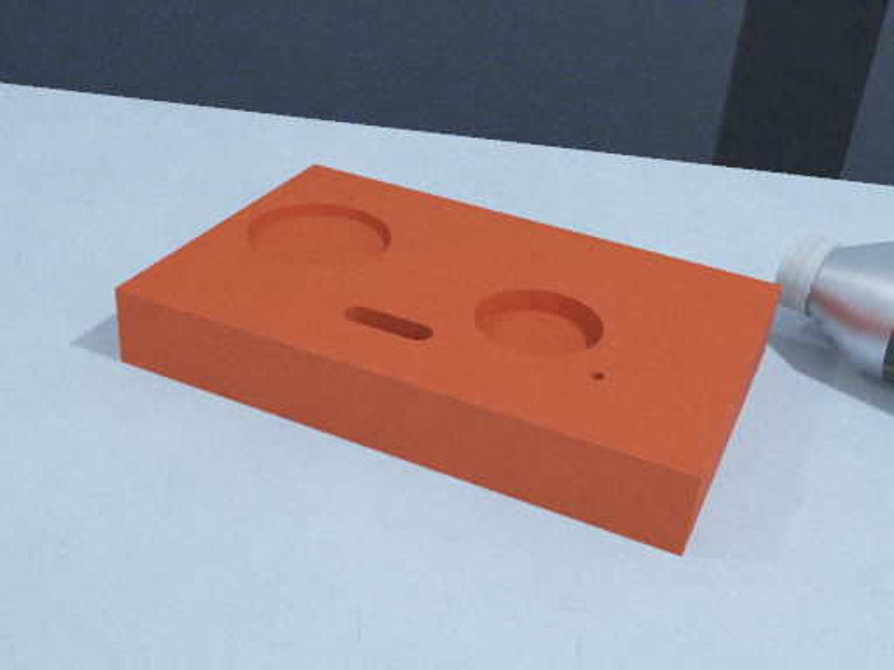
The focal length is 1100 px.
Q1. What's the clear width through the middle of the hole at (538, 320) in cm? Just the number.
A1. 4.3

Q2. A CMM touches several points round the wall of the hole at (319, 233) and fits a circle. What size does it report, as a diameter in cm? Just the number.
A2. 5.3

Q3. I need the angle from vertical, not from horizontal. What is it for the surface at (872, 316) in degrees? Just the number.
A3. 14

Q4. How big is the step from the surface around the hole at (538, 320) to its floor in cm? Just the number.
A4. 0.8

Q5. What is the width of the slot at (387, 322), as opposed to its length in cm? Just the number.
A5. 1.0

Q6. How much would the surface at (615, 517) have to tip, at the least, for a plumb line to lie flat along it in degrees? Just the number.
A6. 0

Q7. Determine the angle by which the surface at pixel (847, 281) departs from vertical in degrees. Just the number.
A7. 29

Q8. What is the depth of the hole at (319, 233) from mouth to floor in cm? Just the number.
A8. 0.5

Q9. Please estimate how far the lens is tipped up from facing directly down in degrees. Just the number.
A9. 59

